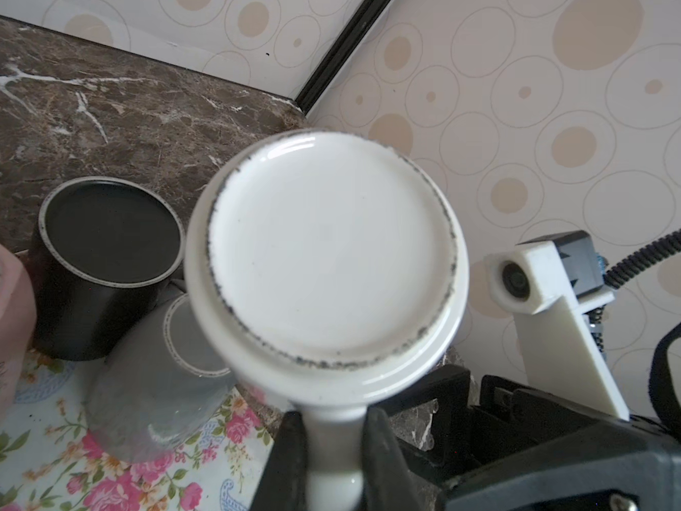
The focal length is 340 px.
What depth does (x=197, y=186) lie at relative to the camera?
408 millimetres

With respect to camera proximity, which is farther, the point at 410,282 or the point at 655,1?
the point at 655,1

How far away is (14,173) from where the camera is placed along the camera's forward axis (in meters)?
0.276

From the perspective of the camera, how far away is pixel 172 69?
0.495 metres

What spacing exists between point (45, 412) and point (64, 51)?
1.238 feet

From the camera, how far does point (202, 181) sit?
0.418 m

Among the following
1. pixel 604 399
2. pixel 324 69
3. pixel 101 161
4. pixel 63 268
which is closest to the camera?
pixel 604 399

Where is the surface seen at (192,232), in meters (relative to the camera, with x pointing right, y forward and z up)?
(-0.034, 0.078, 0.005)

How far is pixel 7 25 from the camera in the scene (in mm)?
344

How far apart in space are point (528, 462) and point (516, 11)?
2.094 ft

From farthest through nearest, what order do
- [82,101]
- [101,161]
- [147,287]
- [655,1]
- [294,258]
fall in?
[655,1], [82,101], [101,161], [147,287], [294,258]

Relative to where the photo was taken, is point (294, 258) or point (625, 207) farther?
point (625, 207)

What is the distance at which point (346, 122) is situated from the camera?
74.7cm

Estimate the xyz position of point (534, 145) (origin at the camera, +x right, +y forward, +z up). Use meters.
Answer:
(0.316, 0.559, 0.168)

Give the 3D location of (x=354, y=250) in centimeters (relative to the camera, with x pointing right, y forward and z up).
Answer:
(0.3, 8.0, 0.1)

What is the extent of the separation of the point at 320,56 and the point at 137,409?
702 mm

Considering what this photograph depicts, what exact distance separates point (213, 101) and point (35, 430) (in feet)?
1.488

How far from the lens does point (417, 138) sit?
664 millimetres

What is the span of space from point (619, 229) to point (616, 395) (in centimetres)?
47.6

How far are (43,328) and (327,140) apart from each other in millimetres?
231

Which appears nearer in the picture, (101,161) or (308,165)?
(308,165)

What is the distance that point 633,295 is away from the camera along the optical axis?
1.709ft

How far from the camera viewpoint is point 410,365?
0.073 meters
